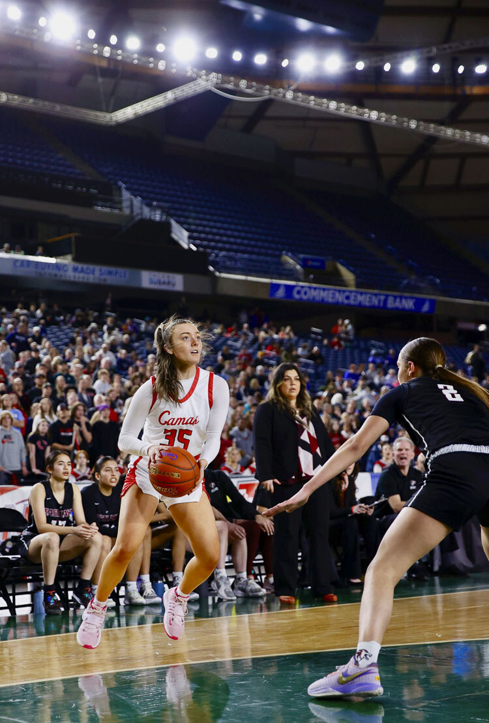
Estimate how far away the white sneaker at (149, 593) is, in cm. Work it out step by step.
Edges: (142, 582), (157, 605)
Actual size across the view ≈ 25.5 cm
Apparent size = √((157 - 142)² + (605 - 582)²) = 27 px
Focal length ≈ 790 px
Depth = focal length · actual size / apparent size = 790 · 25.5 / 27 = 746.1 cm
